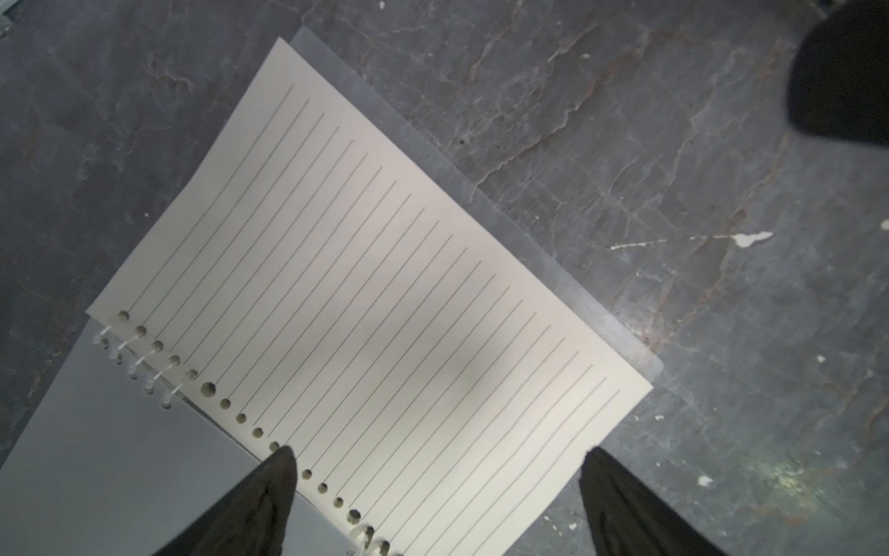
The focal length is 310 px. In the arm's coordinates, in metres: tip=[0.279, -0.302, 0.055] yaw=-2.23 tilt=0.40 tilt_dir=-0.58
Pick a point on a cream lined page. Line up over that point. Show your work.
Cream lined page: pixel (366, 298)
Going straight down, the gripper lands at: (445, 390)
Error right in the picture ~ -0.036 m
Error up in the picture ~ 0.040 m
Picture right, in the arm's axes = (cos(yaw), sin(yaw)) = (cos(-2.23), sin(-2.23)) = (-0.612, -0.790)
Picture up, in the arm's axes = (-sin(yaw), cos(yaw)) = (0.790, -0.612)
Move = error right * picture right + error up * picture up = -0.036 * (-0.612, -0.790) + 0.040 * (0.790, -0.612) = (0.054, 0.004) m
Target = tip + move = (0.279, -0.302) + (0.054, 0.004) = (0.333, -0.298) m
Distance to move = sqrt(0.054**2 + 0.004**2) = 0.054 m
Lined up already (within 0.02 m)? 0.054 >= 0.02, so no
